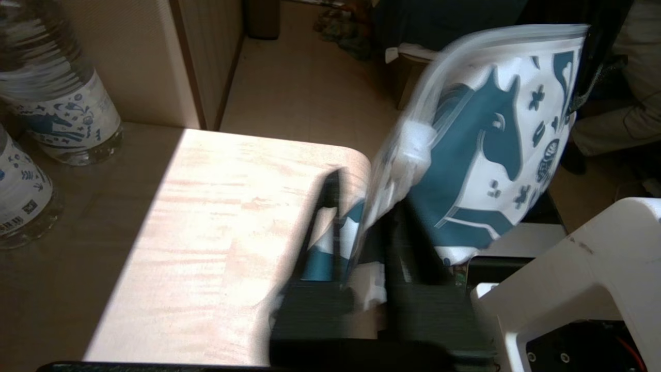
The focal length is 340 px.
Give the depth of the surface at [532, 106] relative to the camera. I need it in centimeters. Digits only.
Answer:
14.1
Depth of the surface at [352, 15] from the viewer? I need it in centimeters. Digits only.
Answer:
203.5
Looking at this photo, what's the depth of the surface at [596, 109]? I need it in centimeters. Digits only.
Answer:
154.3
How far does the surface at [140, 336] sit from the surface at [352, 15]? I need it in centimeters. Digits only.
Answer:
216.4
Check if the surface at [190, 120] is closer to camera than the surface at [140, 336]. Answer yes or no.
Answer:
No.
Determine whether the surface at [2, 259] is located at a distance greater than 40 cm from the camera. Answer yes or no.
Answer:
No.
Now find how far the surface at [532, 106] is from the surface at [160, 45]. I need it in centimeters. Digits only.
Answer:
27.8
What distance is the surface at [160, 45] from the camera at? I need it in centimeters. Digits only.
Answer:
27.7
